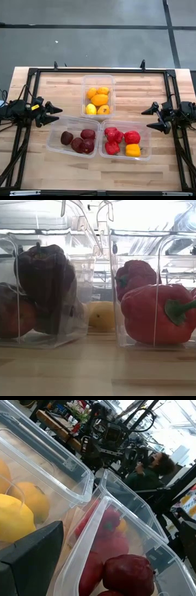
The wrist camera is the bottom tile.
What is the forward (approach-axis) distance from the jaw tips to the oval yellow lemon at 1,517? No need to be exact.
102 mm
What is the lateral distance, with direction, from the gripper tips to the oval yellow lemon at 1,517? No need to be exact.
left: 144 mm
